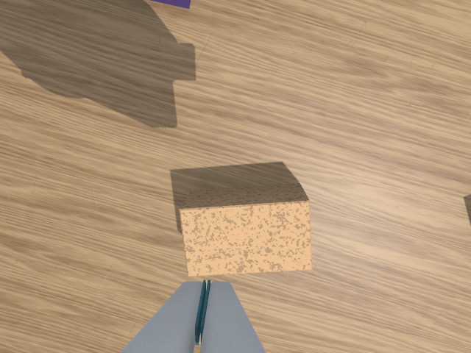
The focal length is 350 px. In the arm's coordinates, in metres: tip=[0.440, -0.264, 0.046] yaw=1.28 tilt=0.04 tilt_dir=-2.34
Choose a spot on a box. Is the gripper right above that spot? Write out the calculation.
Box: at (246, 230)
Where the gripper would land: (225, 210)
Error right in the image ≈ 0.012 m
Error up in the image ≈ -0.011 m
Image right, in the arm's axes = (cos(yaw), sin(yaw)) = (cos(1.28), sin(1.28)) = (0.287, 0.958)
Image up, in the arm's axes = (-sin(yaw), cos(yaw)) = (-0.958, 0.287)
Move = error right · image right + error up · image up = 0.012 · (0.287, 0.958) + (-0.011) · (-0.958, 0.287) = (0.014, 0.008) m
New position = tip + move = (0.440, -0.264) + (0.014, 0.008) = (0.454, -0.256) m
Distance to move = √(0.014² + 0.008²) = 0.016 m
Lined up (within 0.02 m)? 0.016 < 0.02, so yes
